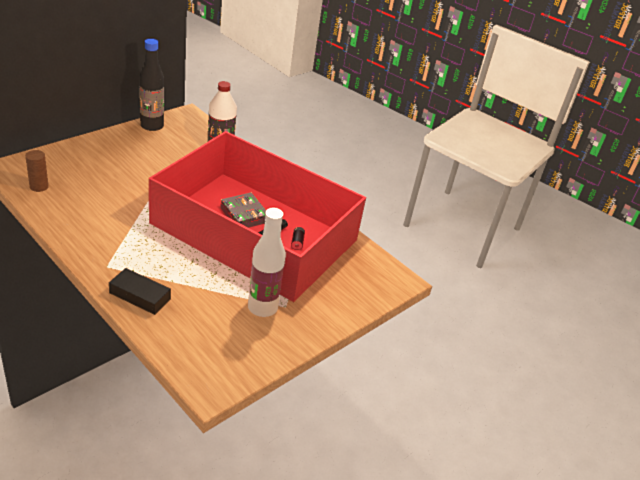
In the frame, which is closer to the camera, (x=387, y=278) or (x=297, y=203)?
(x=387, y=278)

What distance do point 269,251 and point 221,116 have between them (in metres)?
0.540

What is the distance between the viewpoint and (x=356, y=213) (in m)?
1.550

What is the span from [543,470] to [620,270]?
1.244 m

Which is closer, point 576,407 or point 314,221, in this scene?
point 314,221

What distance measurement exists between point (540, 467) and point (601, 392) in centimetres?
46.6

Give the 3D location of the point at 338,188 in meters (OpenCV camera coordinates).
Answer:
(0.040, -0.112, 1.584)

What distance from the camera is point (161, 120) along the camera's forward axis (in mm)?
1864

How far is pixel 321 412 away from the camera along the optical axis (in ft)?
7.938

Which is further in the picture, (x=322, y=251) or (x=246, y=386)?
(x=322, y=251)

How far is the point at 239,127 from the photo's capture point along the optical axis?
12.284ft

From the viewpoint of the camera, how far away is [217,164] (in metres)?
1.713

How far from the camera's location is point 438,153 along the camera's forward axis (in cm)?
381.8

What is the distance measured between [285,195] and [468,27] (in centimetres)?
230.4

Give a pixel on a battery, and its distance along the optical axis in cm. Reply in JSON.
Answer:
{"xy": [298, 238], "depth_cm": 156.5}

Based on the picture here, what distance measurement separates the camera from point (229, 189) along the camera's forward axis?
1712 mm

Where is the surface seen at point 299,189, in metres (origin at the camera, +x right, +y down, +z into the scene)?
(-0.046, -0.115, 1.647)

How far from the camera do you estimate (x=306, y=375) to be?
8.311 feet
